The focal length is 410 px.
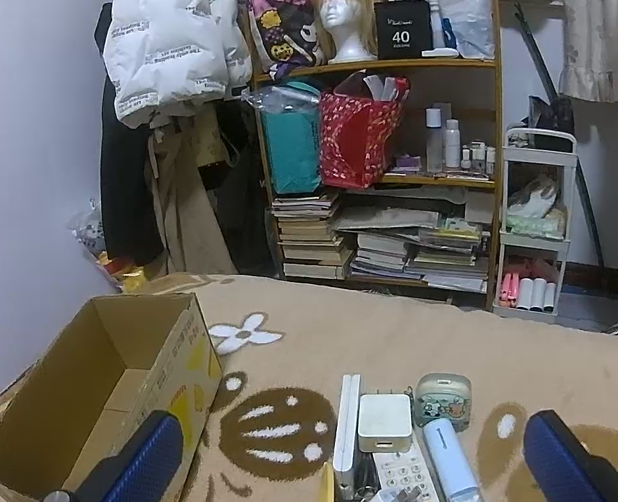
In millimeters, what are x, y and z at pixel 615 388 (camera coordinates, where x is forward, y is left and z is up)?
(326, -328, -141)

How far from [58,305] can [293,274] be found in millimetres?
846

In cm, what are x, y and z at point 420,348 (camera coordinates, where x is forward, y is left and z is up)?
(45.0, -13.0, -11.3)

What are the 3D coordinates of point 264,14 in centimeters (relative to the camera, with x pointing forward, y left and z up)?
(98.0, 13.7, 65.5)

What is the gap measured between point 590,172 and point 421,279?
0.665 metres

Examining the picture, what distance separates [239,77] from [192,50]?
185 mm

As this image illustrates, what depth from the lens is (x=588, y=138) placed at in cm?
101.3

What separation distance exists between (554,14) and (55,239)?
1734 millimetres

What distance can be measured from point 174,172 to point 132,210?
174 millimetres

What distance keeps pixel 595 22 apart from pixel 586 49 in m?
0.096

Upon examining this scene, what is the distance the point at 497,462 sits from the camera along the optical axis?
286 mm

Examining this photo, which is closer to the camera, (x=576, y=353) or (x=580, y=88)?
(x=576, y=353)

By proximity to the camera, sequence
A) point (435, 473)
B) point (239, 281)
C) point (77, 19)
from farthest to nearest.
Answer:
point (77, 19)
point (239, 281)
point (435, 473)

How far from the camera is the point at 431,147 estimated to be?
1091mm

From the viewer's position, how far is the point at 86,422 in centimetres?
37.1

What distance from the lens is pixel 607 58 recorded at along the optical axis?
80.7 cm

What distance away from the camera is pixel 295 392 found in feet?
1.331

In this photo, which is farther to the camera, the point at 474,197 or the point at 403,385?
the point at 474,197

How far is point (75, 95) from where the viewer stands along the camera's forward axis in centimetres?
117.7

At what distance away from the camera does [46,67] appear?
41.82 inches

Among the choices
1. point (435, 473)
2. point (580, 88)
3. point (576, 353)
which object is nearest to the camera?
point (435, 473)

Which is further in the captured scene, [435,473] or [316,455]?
[316,455]

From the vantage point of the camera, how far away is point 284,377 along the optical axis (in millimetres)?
428
